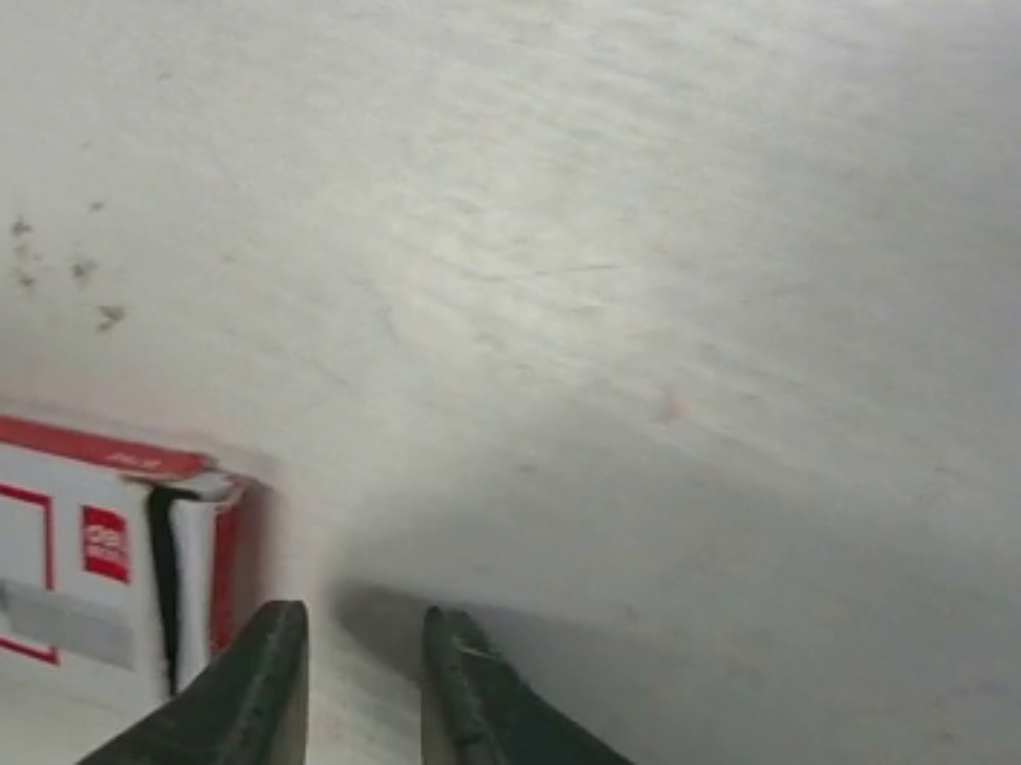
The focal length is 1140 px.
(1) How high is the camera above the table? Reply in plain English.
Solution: The lens's height over the table is 12.3 cm.
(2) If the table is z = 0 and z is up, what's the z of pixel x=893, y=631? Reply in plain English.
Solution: Measured up from the table, pixel x=893, y=631 is at 0.0 cm.
